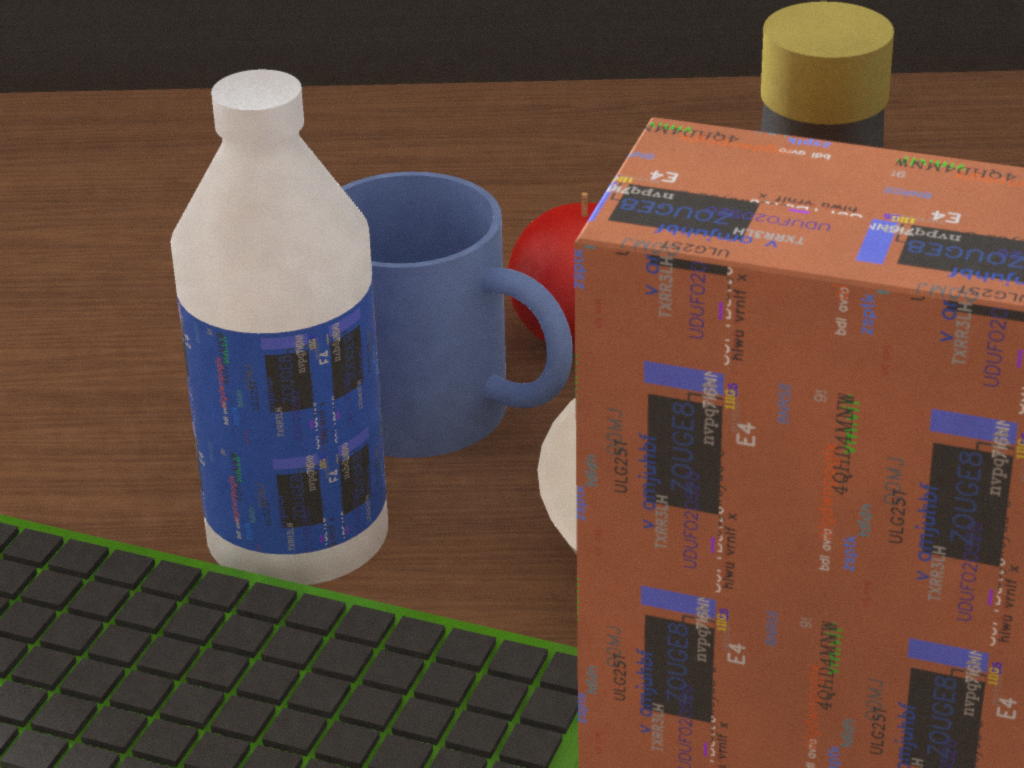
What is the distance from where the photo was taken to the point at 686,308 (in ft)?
1.500

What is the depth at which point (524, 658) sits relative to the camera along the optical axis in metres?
0.781

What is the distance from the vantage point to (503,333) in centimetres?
91.4

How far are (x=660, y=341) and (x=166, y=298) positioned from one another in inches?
22.80

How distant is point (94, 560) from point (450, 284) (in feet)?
0.551

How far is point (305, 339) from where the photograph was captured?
78.6 centimetres

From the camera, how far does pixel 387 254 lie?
0.937 meters

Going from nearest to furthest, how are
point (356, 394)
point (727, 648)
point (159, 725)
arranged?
point (727, 648) → point (159, 725) → point (356, 394)

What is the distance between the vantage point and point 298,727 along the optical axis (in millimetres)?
755

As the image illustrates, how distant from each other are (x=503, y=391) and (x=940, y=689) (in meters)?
0.430

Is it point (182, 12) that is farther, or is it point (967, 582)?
point (182, 12)

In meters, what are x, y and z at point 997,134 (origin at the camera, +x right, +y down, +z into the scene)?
(0.238, -0.122, 1.122)

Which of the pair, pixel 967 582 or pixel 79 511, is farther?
pixel 79 511

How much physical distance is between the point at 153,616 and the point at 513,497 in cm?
15.5

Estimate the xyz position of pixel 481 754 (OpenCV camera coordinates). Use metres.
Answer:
(-0.010, 0.121, 0.746)

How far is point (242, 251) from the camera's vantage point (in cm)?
77.1

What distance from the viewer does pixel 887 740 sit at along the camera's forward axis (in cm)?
50.1
